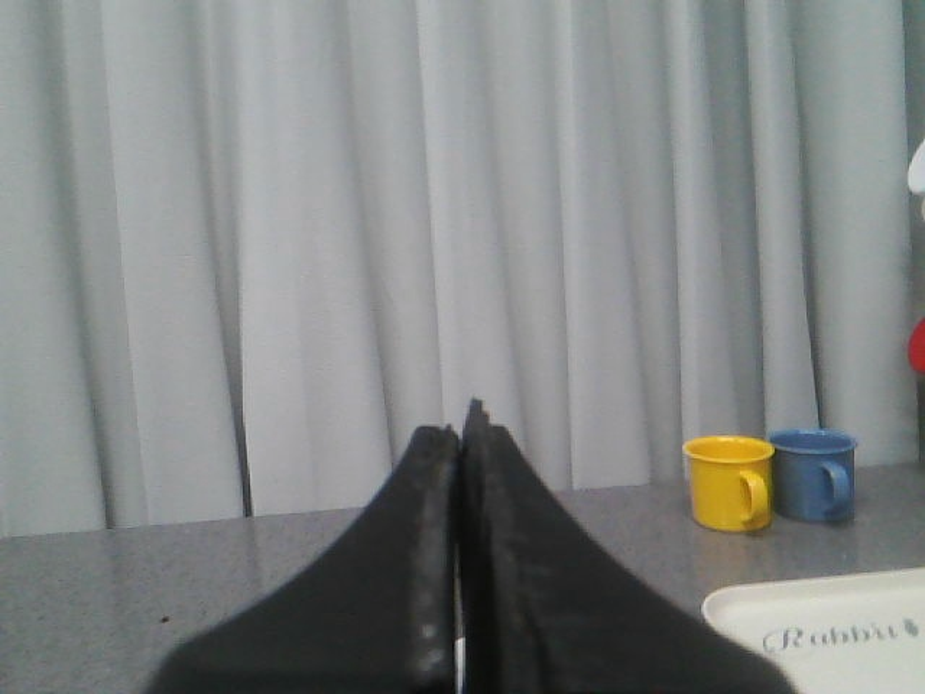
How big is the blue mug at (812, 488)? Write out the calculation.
True size: about 8.6 cm
Edge pixels: (812, 430), (812, 521)
Size in pixels = 521 - 430 = 91 px
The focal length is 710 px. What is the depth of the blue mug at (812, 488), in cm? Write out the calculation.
Depth = focal length * true size / size in pixels = 710 * 8.6 / 91 = 67.1 cm
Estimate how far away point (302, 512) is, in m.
0.757
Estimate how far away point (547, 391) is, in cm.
76.9
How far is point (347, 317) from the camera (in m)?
0.743
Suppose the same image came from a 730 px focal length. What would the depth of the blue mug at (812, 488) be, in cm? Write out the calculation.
Depth = focal length * true size / size in pixels = 730 * 8.6 / 91 = 69.0 cm
